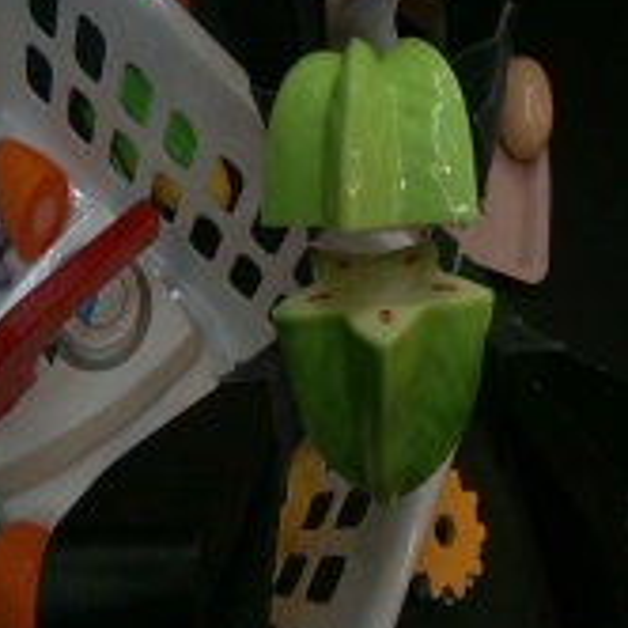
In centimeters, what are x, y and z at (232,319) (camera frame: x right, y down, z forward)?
(-4.2, 0.2, 32.1)

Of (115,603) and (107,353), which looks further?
(107,353)

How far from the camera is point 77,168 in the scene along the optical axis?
321mm

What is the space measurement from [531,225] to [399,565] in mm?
264

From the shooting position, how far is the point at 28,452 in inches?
10.17

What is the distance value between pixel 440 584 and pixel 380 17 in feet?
0.796

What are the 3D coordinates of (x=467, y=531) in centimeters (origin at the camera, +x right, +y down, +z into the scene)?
(8.5, 9.0, 32.7)

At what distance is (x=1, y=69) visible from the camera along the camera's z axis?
305 millimetres

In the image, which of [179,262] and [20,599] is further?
[179,262]

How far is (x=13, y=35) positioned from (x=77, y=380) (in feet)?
0.430

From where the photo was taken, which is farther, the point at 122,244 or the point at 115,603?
the point at 122,244

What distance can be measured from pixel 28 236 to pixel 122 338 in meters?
0.063

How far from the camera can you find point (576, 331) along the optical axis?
0.411 meters

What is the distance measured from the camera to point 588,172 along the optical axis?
0.452m

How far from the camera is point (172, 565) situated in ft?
0.244

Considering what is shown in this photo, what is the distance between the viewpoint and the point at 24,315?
22.8cm

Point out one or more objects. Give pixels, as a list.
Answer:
- red strip (47,334)

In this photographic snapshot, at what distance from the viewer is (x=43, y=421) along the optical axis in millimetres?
262
